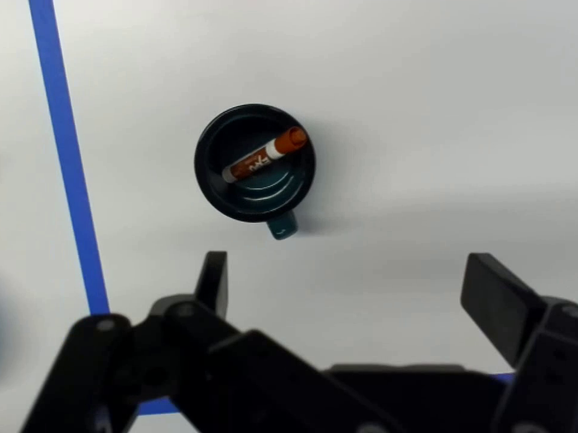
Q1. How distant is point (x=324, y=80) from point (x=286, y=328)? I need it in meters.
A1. About 0.284 meters apart.

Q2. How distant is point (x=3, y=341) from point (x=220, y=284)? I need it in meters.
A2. About 0.513 meters apart.

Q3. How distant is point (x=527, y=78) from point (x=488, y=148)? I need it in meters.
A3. About 0.076 meters apart.

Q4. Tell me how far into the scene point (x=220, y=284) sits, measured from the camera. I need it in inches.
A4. Close to 5.3 inches.

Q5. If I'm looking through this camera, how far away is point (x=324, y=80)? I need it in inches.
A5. 17.7 inches from the camera.

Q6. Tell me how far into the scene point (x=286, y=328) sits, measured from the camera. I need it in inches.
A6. Estimated at 20.6 inches.

